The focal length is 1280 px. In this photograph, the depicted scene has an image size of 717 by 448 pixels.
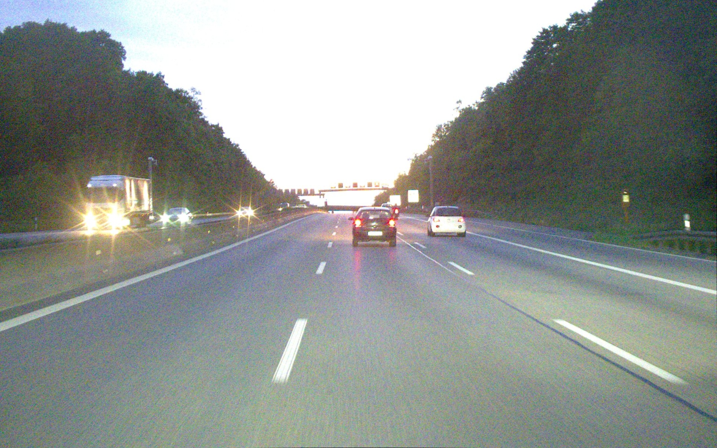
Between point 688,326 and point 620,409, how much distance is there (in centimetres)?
713

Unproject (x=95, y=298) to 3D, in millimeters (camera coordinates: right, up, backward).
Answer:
(-4139, -1248, -20319)

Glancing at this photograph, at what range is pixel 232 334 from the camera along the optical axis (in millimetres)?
15029

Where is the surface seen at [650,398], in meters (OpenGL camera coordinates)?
(2.38, -1.44, -10.33)

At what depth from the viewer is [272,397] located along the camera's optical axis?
10.1 meters

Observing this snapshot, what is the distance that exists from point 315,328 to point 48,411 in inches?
259

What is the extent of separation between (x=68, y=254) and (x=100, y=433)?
46.8ft

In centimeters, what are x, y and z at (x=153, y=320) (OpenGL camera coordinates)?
(-266, -132, -1680)

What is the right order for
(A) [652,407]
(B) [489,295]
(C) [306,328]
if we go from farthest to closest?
1. (B) [489,295]
2. (C) [306,328]
3. (A) [652,407]

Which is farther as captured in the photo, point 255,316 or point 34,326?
point 255,316

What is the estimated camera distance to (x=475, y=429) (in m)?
8.82

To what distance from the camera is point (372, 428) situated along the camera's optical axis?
8.73m

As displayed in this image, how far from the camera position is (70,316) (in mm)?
17287

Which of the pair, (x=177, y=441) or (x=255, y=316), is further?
(x=255, y=316)

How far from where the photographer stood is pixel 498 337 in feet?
49.1

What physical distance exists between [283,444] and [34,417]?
2.10 meters

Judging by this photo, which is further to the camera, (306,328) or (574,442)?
(306,328)

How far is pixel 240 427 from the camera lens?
8721 mm

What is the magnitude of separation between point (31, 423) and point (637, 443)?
412 cm

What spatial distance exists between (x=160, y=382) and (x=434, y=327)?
566 centimetres

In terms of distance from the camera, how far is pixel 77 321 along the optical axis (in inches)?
657

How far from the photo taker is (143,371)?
11761 millimetres

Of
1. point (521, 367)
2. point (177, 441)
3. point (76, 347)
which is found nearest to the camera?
point (177, 441)
